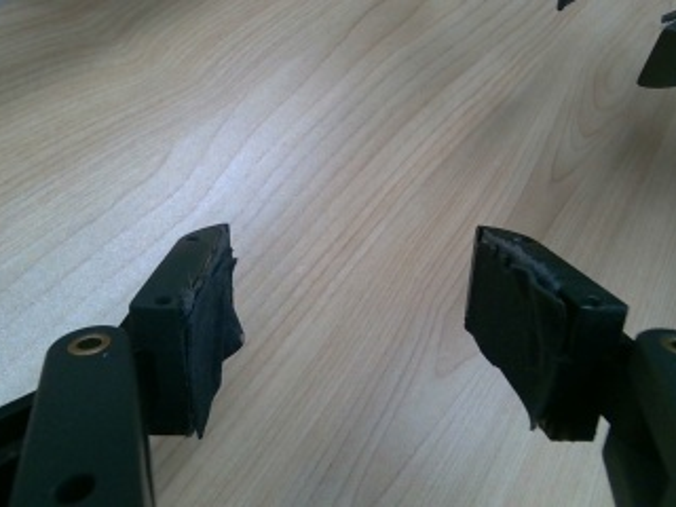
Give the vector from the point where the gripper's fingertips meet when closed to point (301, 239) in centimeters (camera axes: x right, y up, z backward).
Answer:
(-1.6, 0.7, -6.0)

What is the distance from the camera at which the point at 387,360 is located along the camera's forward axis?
0.170 metres

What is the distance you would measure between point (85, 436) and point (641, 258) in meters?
0.274

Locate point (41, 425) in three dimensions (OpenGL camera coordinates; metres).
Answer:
(-0.034, -0.020, -0.050)

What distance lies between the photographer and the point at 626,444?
0.232 feet

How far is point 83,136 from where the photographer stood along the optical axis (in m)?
0.151

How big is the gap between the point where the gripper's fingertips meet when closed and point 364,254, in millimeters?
70

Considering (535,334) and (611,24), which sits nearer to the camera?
(535,334)

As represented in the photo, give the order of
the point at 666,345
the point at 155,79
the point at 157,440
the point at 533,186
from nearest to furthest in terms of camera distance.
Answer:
the point at 666,345
the point at 157,440
the point at 155,79
the point at 533,186

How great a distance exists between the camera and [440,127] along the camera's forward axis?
22.2 cm

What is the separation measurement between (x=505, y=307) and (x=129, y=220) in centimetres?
11.9

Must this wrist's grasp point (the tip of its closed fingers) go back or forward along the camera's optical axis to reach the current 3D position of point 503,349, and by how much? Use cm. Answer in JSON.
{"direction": "back", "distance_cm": 2.1}

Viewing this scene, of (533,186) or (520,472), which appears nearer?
(520,472)

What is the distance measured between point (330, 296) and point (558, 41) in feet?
0.765

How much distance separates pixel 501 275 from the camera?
9.2 cm

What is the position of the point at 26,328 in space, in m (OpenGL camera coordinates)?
(-0.090, -0.022, -0.126)

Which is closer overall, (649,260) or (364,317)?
(364,317)

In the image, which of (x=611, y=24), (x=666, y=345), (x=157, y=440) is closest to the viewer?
(x=666, y=345)

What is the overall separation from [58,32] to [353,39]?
0.126 metres

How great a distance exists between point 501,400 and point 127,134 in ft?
0.569

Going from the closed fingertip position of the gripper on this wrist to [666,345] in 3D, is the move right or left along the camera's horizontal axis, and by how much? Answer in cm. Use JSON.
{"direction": "right", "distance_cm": 4.6}

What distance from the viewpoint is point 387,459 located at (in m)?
0.158

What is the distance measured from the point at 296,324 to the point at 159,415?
92 mm

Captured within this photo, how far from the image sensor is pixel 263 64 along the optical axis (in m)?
0.192

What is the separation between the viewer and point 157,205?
0.505 ft

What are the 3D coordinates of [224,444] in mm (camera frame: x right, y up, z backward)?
(-35, -59, -138)

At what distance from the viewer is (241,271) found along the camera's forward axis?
0.159 meters
